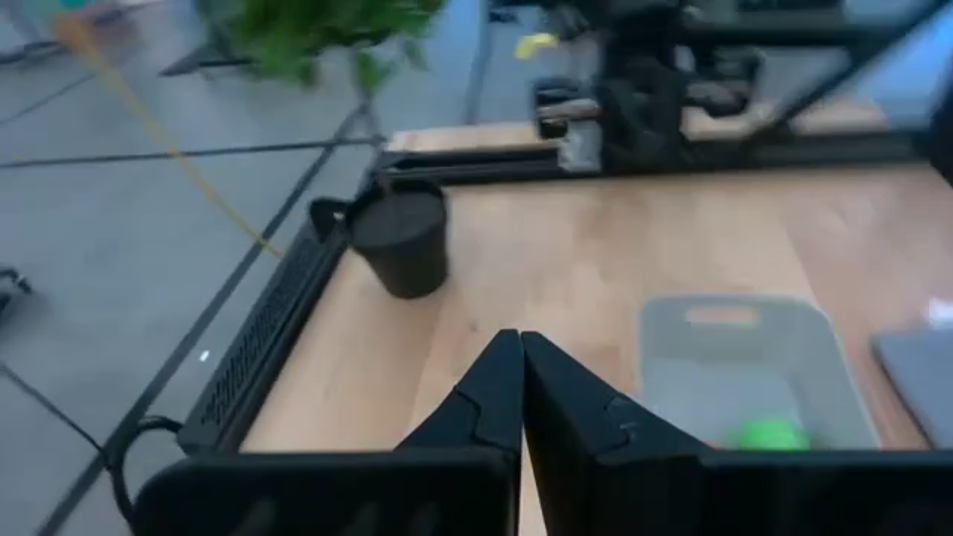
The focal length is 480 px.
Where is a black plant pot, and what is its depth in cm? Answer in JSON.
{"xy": [395, 221], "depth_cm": 52.0}
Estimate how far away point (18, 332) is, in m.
2.057
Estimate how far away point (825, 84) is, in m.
0.547
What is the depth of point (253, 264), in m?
2.139
